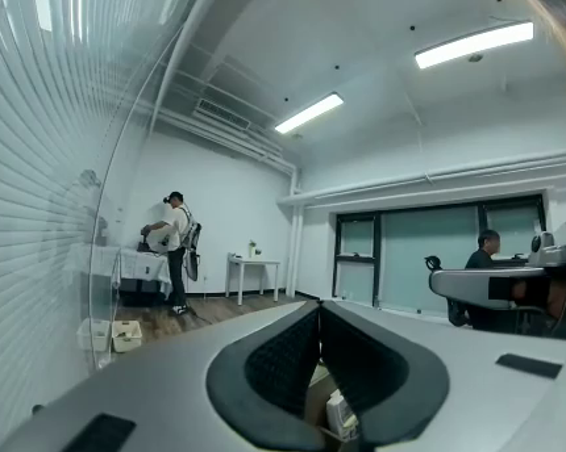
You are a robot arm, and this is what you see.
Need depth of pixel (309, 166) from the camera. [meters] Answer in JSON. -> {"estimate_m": 4.43}
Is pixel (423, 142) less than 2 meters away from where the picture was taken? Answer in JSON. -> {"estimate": false}
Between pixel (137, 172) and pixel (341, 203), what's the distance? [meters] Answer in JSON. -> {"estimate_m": 3.56}
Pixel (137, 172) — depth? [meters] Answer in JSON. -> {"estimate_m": 2.87}
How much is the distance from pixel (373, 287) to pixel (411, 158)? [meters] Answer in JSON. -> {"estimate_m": 2.37}
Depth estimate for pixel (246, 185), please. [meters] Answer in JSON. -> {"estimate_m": 4.08}
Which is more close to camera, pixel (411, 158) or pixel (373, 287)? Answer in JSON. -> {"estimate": "pixel (411, 158)"}
